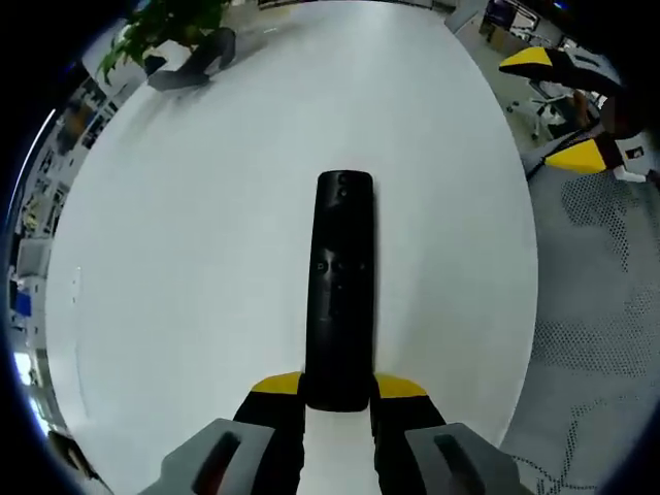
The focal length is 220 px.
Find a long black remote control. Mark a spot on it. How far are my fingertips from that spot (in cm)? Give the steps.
Where the fingertips would meet: pixel (337, 348), depth ≈ 12.4 cm
Long black remote control: pixel (337, 378), depth ≈ 10.1 cm
Ahead = object depth − fingertip depth = 10.1 − 12.4 = -2.3 cm
Right of the fingertips ≈ 0.1 cm
Down from the fingertips ≈ 0.8 cm
Total distance = √(ahead² + right² + down²) = √((-2.3)² + 0.1² + 0.8²) = 2.4 cm
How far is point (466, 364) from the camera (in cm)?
11.9
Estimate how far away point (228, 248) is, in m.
0.143
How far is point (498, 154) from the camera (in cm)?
15.5
